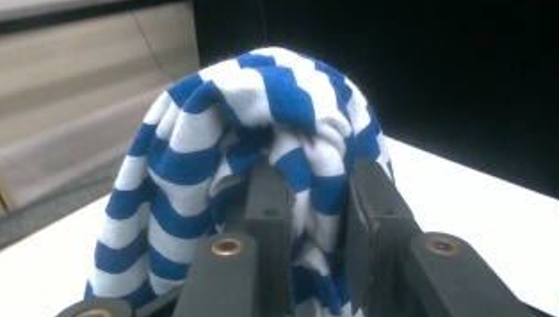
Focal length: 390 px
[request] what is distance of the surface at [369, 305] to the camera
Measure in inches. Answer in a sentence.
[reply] The surface at [369, 305] appears at a camera distance of 3.2 in.
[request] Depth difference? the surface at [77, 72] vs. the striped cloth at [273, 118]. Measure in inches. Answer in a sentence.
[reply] How much farther the surface at [77, 72] is than the striped cloth at [273, 118] from the camera: 49.3 in.
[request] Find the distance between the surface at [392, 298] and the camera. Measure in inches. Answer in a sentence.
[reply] The estimated depth of the surface at [392, 298] from the camera is 3.2 in.
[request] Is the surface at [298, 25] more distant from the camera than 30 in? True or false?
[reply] true
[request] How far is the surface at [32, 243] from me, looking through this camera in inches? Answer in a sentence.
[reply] The surface at [32, 243] appears at a camera distance of 16.7 in.
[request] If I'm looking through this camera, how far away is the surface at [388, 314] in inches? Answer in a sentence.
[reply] In camera coordinates, the surface at [388, 314] has a depth of 3.2 in.
